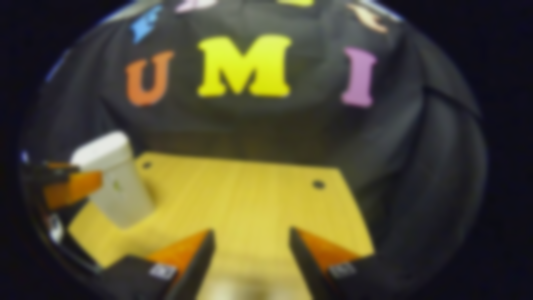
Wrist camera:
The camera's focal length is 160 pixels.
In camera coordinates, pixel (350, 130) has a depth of 60.7 cm.
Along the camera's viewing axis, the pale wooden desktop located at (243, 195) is 53.8 cm out.
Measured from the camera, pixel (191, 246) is 9.5 cm away.
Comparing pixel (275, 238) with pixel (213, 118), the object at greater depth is pixel (213, 118).
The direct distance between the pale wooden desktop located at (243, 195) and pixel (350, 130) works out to 53.6 cm.
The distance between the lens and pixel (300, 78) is 52.5 cm.
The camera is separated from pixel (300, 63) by 49.6 cm.
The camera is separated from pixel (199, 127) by 65.2 cm.
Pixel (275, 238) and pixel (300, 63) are 67.2 cm apart.
